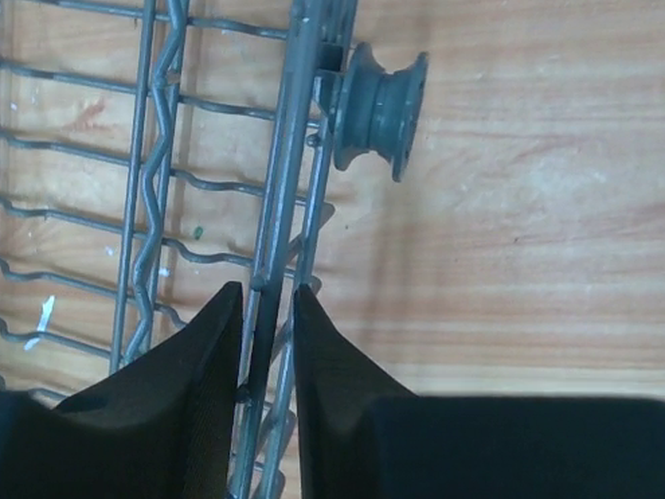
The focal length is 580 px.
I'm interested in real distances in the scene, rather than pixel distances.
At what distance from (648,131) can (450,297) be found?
8.6cm

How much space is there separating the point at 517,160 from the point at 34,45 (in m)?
0.196

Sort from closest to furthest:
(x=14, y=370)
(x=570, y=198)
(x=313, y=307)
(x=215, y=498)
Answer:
(x=215, y=498) < (x=313, y=307) < (x=570, y=198) < (x=14, y=370)

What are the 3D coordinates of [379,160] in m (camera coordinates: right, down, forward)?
(0.017, -0.032, 0.211)

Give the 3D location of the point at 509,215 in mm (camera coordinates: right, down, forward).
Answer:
(62, -12, 209)

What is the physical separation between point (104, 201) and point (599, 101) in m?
0.192

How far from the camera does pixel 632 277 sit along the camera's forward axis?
0.206 metres

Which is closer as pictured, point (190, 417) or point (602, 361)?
point (190, 417)

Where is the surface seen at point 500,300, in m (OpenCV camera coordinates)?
(0.061, 0.018, 0.217)

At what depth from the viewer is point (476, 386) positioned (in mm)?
228

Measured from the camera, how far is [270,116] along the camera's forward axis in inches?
8.36

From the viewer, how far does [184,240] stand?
0.771 feet

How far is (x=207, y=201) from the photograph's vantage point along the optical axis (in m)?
0.229

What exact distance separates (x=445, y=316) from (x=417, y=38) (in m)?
0.102

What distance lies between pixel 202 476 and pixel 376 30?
0.165 m

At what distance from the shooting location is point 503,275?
0.704 feet

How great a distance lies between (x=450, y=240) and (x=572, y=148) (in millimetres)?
51

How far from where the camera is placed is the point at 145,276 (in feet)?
0.790

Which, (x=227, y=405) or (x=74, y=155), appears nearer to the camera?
(x=227, y=405)

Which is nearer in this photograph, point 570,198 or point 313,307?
point 313,307

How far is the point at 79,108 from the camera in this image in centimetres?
23.0

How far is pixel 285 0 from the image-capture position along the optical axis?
0.203m

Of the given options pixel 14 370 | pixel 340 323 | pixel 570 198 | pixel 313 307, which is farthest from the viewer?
pixel 14 370
